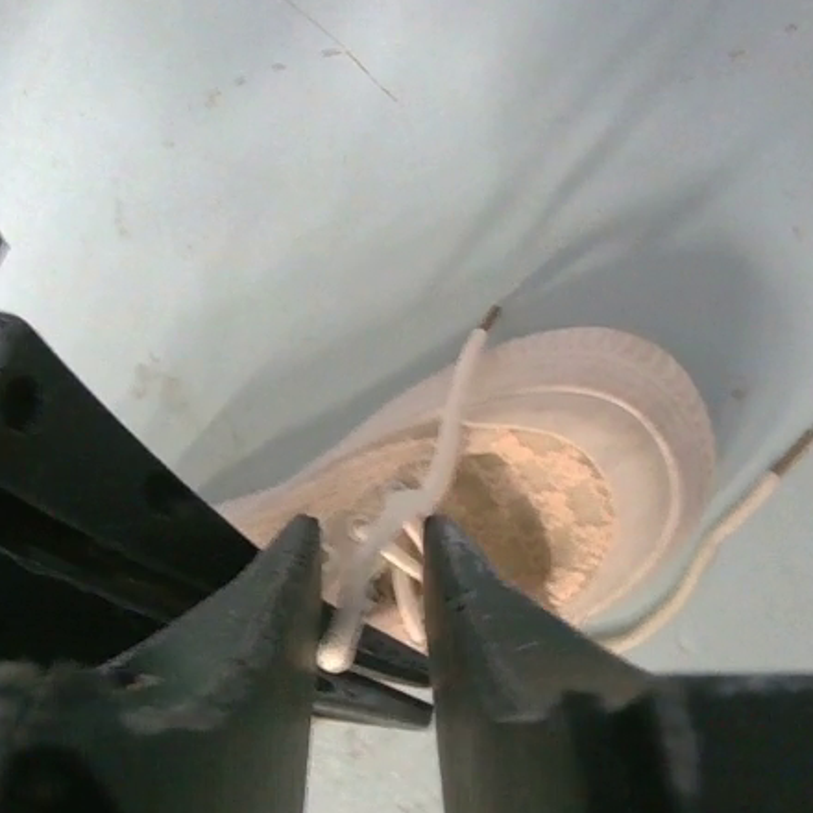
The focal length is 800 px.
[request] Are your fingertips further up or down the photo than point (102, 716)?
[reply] up
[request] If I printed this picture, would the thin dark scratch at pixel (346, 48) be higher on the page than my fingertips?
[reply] yes
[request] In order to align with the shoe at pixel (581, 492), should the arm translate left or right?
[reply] right
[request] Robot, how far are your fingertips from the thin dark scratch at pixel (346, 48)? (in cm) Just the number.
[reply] 18.9
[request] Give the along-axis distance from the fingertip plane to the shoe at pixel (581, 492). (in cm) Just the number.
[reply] 5.7
